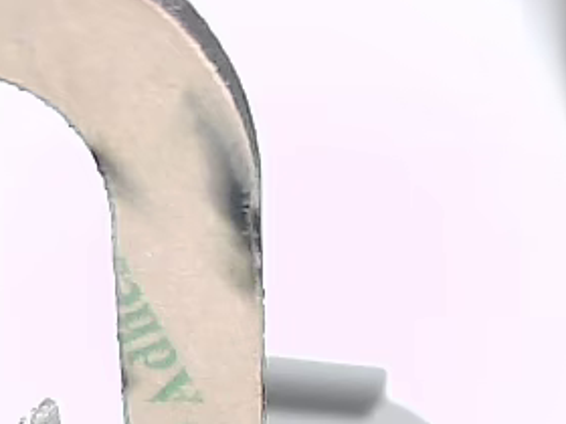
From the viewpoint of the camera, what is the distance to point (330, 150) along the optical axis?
49.4 centimetres

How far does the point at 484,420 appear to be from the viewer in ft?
1.496

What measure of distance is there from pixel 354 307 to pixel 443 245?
4.3cm

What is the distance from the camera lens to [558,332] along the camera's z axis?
0.479 meters

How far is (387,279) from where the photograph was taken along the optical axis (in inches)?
18.64

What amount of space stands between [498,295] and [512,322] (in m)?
0.011

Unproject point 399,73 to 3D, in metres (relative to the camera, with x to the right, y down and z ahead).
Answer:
(0.043, -0.052, 0.518)

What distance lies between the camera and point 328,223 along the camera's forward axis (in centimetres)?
47.9

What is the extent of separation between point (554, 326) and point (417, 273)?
5.2cm

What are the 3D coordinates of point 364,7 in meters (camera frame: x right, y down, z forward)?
(0.031, -0.079, 0.530)

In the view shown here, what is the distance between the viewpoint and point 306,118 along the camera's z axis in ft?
1.635

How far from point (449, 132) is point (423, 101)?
0.015 meters

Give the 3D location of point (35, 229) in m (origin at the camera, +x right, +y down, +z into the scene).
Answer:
(-0.080, 0.005, 0.447)

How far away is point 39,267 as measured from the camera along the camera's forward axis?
1.446ft

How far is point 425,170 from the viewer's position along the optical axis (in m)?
0.499

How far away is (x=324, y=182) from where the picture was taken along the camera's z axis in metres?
0.487
